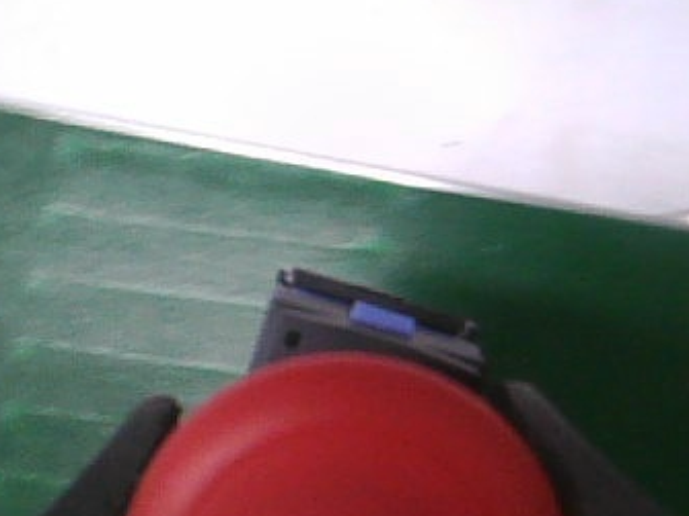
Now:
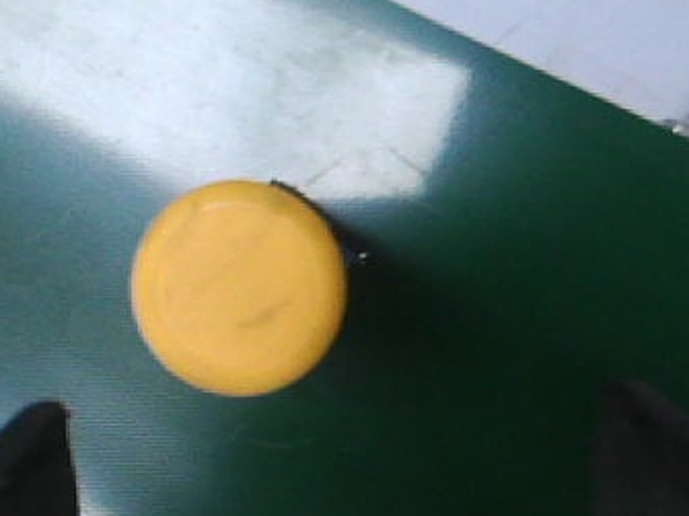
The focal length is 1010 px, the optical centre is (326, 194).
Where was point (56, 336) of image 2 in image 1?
out of view
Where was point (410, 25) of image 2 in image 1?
[381, 183]
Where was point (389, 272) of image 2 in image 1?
hidden
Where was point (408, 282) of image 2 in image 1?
hidden
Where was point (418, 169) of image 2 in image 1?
hidden
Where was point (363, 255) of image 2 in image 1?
hidden
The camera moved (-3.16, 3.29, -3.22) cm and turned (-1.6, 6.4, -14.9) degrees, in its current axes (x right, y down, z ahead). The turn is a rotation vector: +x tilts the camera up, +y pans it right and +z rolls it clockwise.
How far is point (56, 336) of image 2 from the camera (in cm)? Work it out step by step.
In image 1: out of view, so can't triangulate
Estimated depth ≈ 24.9 cm
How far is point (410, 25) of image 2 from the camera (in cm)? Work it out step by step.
In image 1: (381, 183)
Lens distortion: small
With the camera's turn undone = (381, 183) rotated by (1.6, -6.4, 14.9) degrees = (274, 155)
Shift in x = 274 - 410 = -136 px
Pixels from centre = 274 - 326 = -52 px
Depth = (focal length × move right - pixels from centre × move ahead) / shift = (1010 × (-3.16) - (-52) × (-3.22)) / (-136) = (-3191.6 - 167.44) / (-136) = -3359.04 / (-136) = 24.7 cm
